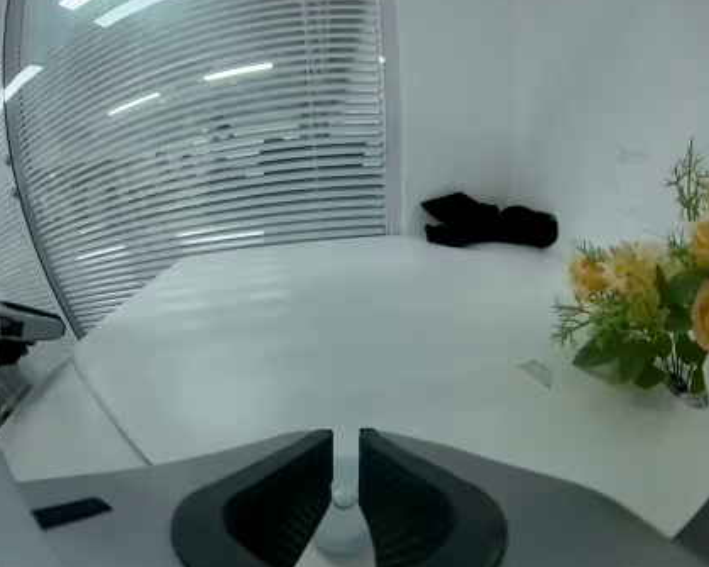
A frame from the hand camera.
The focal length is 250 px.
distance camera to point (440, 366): 20.0 cm
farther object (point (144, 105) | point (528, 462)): point (144, 105)
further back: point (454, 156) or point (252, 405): point (454, 156)
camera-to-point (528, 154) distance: 47.1 cm
